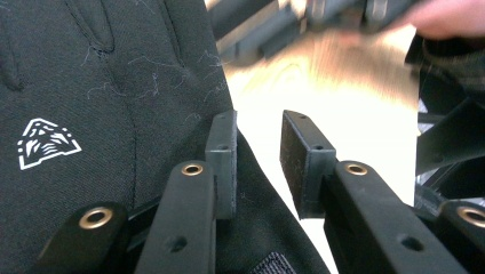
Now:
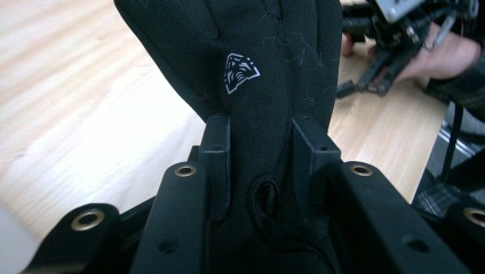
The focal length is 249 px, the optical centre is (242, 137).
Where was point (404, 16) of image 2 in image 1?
out of view
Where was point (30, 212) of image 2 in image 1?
out of view
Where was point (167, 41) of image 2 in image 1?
out of view
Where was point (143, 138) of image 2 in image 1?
out of view
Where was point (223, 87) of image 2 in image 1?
moved
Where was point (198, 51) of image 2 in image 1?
out of view
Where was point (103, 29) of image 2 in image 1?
out of view
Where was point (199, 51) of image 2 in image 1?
out of view
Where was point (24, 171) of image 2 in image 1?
out of view
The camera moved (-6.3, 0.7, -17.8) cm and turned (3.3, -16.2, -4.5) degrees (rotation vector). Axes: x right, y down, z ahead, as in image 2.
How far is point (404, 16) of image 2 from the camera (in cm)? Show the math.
In image 1: out of view, so can't triangulate
Depth by eye ≈ 24.9 cm
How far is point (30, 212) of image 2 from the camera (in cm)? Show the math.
In image 1: out of view, so can't triangulate
Depth by eye ≈ 21.8 cm
